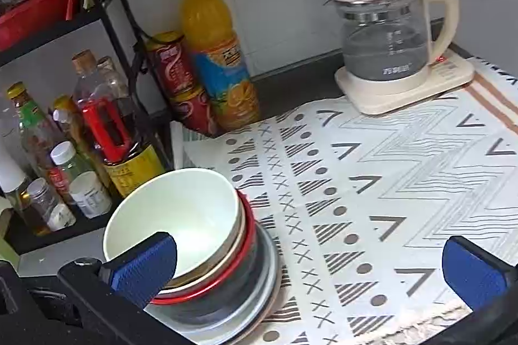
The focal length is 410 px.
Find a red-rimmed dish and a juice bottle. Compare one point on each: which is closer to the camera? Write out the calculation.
Red-rimmed dish: pixel (214, 281), depth ~ 35.6 cm
Juice bottle: pixel (208, 30), depth ~ 61.5 cm
Depths: 35.6 < 61.5
Answer: red-rimmed dish
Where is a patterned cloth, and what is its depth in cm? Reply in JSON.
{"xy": [359, 201], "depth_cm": 52.9}
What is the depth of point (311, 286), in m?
0.44
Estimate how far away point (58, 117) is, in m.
0.53
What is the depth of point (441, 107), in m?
0.65
